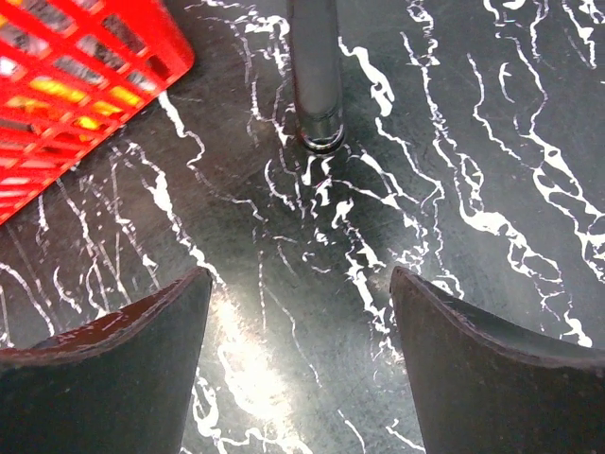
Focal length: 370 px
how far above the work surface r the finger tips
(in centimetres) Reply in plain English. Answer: The tips are 12.5 centimeters up.
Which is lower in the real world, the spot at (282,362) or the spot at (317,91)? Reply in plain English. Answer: The spot at (282,362) is lower.
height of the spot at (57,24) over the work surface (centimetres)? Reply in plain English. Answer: Its height is 12.2 centimeters.
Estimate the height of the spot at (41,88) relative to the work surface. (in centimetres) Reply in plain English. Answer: It's 9.8 centimeters up.
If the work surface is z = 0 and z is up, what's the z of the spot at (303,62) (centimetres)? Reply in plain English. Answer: It's 6.5 centimeters up.
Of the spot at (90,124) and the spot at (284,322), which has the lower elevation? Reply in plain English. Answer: The spot at (284,322) is lower.
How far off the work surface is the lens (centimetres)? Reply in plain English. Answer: The camera is at 27.2 centimeters.
